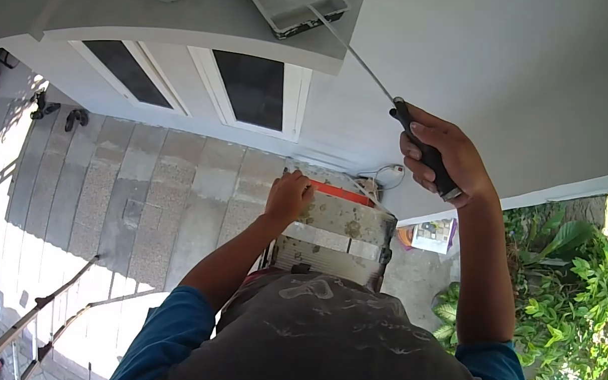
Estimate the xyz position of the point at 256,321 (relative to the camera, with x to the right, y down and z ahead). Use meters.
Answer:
(-0.045, 0.122, 0.268)

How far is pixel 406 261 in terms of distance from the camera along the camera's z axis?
262.0 cm

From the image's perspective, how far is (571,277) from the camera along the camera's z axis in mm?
1618

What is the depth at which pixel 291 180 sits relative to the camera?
2.254 feet

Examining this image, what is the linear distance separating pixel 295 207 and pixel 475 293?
404 mm

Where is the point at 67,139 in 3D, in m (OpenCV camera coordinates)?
(-2.478, -0.619, 2.530)

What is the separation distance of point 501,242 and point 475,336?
0.159 meters

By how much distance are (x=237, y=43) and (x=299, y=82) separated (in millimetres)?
927

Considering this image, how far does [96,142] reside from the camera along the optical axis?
2.592 metres

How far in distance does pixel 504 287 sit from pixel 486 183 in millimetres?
152

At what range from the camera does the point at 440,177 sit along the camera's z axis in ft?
1.123

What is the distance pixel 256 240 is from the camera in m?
0.599

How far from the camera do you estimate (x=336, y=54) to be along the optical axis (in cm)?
55.6

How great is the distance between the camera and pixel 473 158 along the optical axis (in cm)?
31.7

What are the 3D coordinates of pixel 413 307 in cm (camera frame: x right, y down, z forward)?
(100.0, 104.4, 252.5)

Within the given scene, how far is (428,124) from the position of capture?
0.350m
